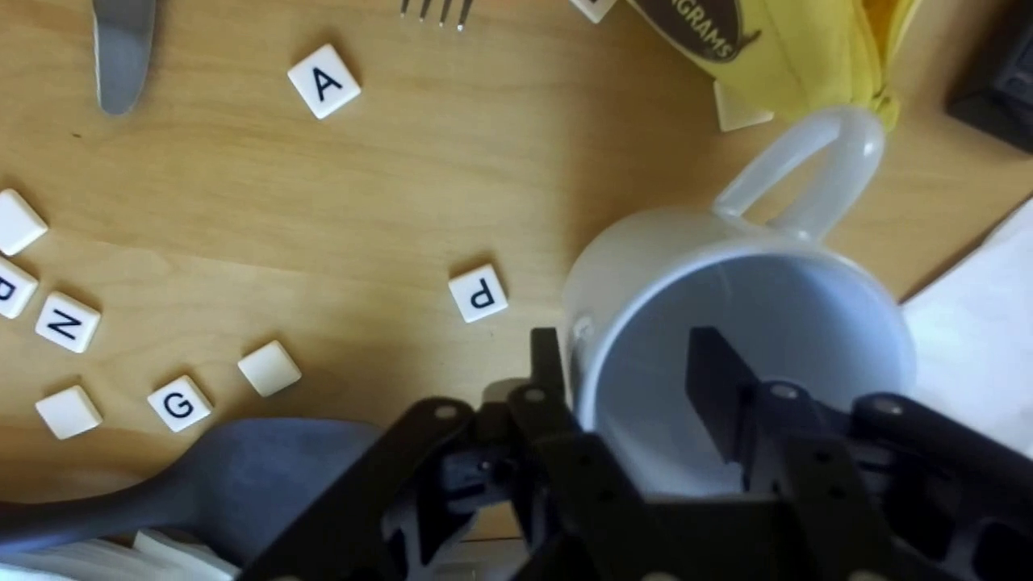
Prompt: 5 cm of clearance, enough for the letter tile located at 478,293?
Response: yes

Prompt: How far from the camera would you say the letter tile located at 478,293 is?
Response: approx. 23.2 cm

